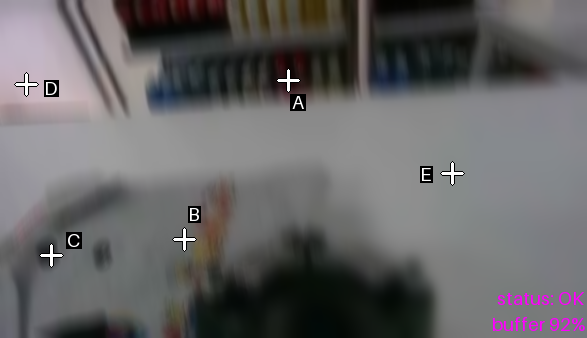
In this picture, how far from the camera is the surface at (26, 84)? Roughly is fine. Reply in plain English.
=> Roughly 2047 mm.
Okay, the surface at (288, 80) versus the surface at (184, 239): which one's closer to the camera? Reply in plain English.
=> The surface at (184, 239) is closest.
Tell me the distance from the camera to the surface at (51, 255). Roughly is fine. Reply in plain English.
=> Depth: 274 mm.
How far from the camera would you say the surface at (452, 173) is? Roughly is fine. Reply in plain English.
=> The surface at (452, 173) sits about 306 mm away.
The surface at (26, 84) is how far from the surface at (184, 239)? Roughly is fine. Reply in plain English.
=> Best guess: 2578 mm.
